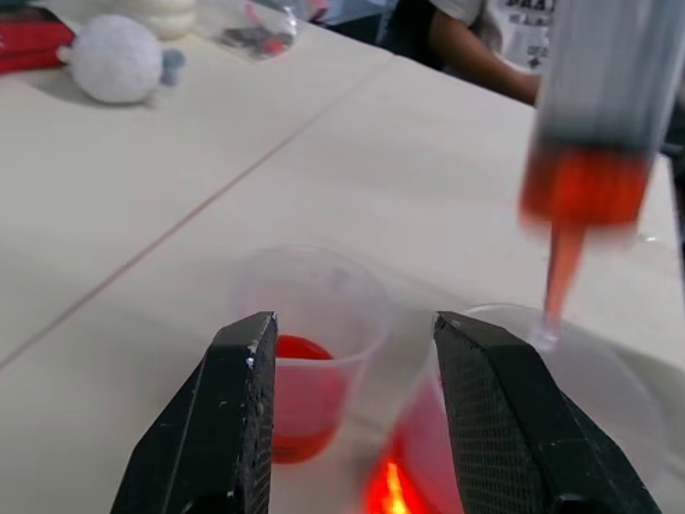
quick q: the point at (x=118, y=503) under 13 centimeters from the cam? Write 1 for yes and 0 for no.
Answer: 1
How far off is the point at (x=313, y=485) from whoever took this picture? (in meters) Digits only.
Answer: 0.268
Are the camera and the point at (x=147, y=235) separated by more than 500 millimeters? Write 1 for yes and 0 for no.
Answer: 0
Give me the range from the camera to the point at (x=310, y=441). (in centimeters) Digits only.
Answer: 26.7
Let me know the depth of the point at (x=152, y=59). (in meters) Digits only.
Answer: 0.492
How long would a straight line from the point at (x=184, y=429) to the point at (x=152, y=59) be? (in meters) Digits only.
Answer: 0.493
